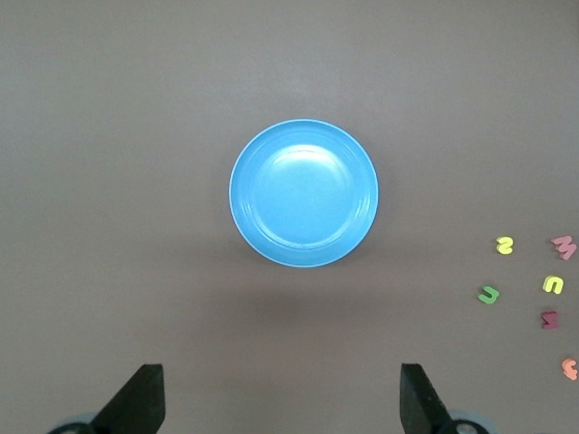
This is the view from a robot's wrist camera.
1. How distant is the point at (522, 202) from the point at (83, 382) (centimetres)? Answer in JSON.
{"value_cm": 69.5}
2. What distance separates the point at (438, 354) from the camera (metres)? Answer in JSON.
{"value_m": 0.582}
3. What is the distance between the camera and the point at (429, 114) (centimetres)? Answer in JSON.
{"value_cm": 53.5}
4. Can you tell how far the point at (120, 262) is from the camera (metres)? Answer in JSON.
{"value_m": 0.583}
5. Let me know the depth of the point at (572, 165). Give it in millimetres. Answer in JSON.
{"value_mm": 535}
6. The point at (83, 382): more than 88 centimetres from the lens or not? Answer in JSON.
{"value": false}
